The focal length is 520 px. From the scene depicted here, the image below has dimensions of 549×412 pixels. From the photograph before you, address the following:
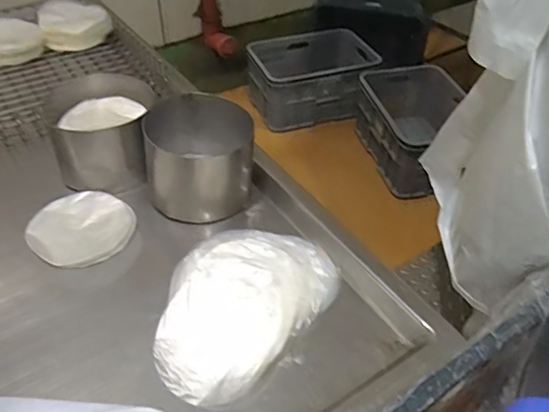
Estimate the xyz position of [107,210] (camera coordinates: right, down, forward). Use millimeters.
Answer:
(-214, 5, 659)

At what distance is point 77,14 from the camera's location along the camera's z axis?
3.319 ft

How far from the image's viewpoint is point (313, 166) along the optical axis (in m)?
2.111

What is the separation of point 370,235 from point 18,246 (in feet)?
4.922

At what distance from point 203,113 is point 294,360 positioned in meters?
0.338

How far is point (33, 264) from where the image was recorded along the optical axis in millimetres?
604

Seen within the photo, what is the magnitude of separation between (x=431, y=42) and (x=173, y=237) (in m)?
2.290

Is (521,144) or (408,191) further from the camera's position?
(408,191)

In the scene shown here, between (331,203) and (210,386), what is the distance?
1571 mm

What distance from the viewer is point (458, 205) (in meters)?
1.054

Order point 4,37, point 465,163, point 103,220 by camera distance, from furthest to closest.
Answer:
point 465,163 → point 4,37 → point 103,220

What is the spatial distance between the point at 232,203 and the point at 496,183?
0.457 meters

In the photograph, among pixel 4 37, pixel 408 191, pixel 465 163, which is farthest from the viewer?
pixel 408 191

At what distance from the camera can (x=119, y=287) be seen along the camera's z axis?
1.881 ft

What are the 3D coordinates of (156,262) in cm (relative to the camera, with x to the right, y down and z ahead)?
(-14.0, 6.7, 61.0)

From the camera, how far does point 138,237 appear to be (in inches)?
25.18

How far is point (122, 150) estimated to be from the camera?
0.663 metres

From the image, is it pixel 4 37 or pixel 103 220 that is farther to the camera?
pixel 4 37

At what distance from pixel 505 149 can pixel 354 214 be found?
45.62 inches

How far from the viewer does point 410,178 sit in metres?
1.846

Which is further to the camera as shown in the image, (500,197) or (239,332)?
(500,197)

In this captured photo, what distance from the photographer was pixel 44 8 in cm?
98.7

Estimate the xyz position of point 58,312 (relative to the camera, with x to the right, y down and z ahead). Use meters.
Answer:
(-0.233, 0.115, 0.555)
